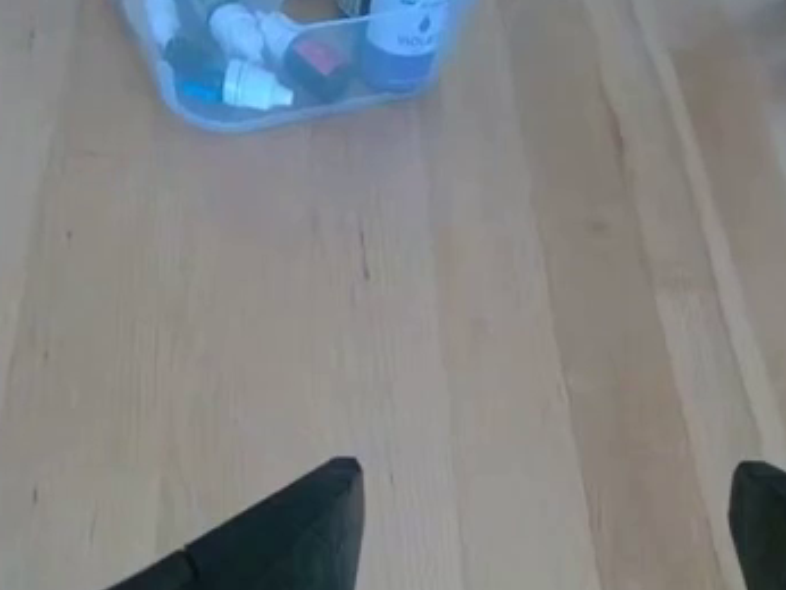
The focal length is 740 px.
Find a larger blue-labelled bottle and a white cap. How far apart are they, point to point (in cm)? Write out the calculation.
Larger blue-labelled bottle: pixel (421, 19), depth: about 28.2 cm
White cap: pixel (255, 89), depth: about 28.2 cm
Difference in the image plane: about 7.0 cm
Depth difference = 28.2 - 28.2 = 0.0 cm
Straight-line distance = sqrt(difference in the image plane^2 + depth difference^2) = sqrt(7.0^2 + 0.0^2) = 7.0 cm
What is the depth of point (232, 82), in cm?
27.9
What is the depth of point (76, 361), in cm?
23.4
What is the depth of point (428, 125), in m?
0.320
